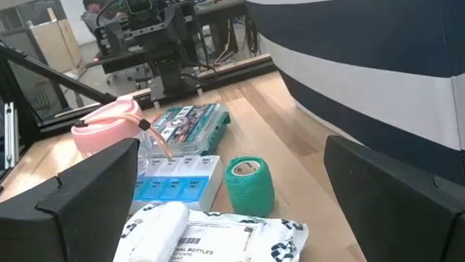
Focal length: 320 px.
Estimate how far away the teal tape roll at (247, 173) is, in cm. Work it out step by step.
Real size ≈ 4.7 cm
Edges: (227, 191), (271, 182)
Size in the image = √((271 − 227)² + (191 − 182)²) = 45 px
Depth = focal length × real size ÷ size in the image = 320 × 4.7 ÷ 45 = 33.4 cm
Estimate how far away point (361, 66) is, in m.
0.261
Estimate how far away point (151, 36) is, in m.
0.582
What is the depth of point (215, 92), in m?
0.747
